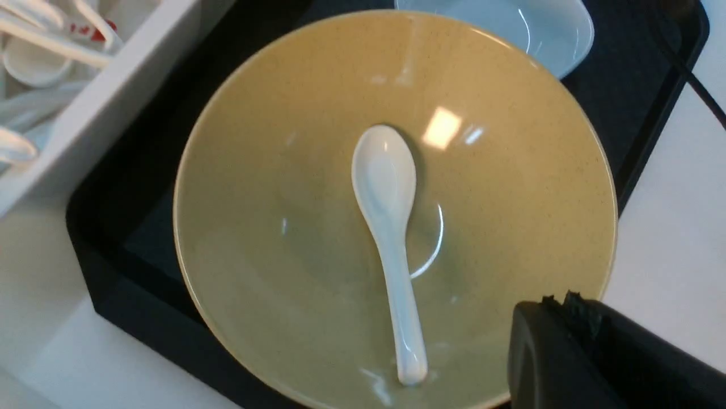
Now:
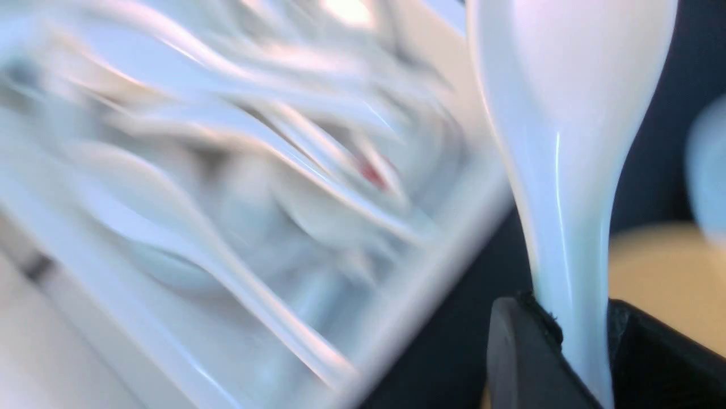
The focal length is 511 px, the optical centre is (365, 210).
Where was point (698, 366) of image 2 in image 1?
on the gripper
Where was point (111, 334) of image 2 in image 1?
out of view
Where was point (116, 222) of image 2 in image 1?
out of view
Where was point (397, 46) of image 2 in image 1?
out of view
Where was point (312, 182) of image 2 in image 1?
[11, 31]
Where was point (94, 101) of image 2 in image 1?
out of view
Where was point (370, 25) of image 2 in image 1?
out of view
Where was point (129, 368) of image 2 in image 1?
out of view
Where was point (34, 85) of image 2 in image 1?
out of view
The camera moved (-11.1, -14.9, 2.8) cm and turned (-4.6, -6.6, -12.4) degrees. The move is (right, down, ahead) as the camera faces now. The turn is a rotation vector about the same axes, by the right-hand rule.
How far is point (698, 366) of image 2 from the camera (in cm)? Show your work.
Same point in image 1: it moves with the camera, so can't triangulate
Depth ≈ 8.7 cm
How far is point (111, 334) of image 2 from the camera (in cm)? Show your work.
Same point in image 1: out of view, so can't triangulate
Depth ≈ 32.2 cm
